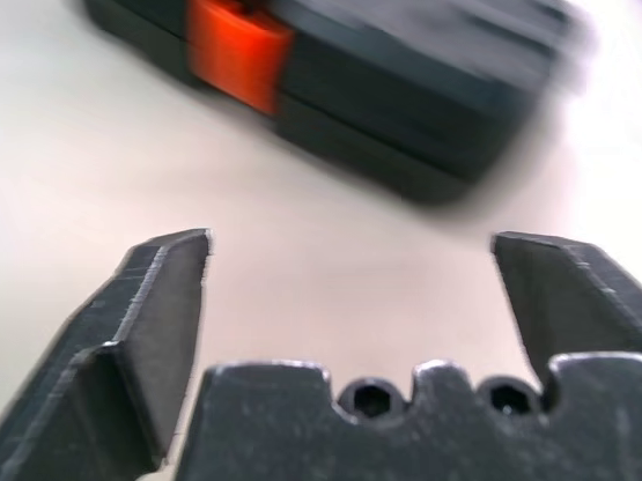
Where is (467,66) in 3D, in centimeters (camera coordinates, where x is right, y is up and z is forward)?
(5.3, 6.2, 16.2)

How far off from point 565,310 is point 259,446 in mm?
57

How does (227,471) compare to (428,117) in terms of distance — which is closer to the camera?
(227,471)

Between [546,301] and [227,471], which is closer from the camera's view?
[227,471]

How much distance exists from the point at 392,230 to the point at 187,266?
0.10m

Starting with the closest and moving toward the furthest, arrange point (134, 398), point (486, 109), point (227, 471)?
point (227, 471), point (134, 398), point (486, 109)

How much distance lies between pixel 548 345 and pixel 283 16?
13.7 cm

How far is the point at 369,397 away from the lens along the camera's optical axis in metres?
0.06

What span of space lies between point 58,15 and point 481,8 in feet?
0.65

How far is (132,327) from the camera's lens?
63 mm

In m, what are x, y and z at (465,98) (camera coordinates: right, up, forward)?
(0.050, 0.049, 0.158)

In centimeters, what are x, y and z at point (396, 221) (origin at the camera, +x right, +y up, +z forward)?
(2.9, 0.8, 17.9)

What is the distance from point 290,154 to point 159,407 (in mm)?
136

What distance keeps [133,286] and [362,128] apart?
0.412 feet

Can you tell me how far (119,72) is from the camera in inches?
7.79

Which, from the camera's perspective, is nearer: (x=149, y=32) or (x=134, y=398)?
(x=134, y=398)

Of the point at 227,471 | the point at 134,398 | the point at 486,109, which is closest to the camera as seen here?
the point at 227,471

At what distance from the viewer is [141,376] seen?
6.4cm

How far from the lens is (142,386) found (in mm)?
64

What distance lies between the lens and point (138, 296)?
2.67 inches

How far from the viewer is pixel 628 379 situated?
0.05 meters

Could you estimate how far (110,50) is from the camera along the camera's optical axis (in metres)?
0.21

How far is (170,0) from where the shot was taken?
0.582ft
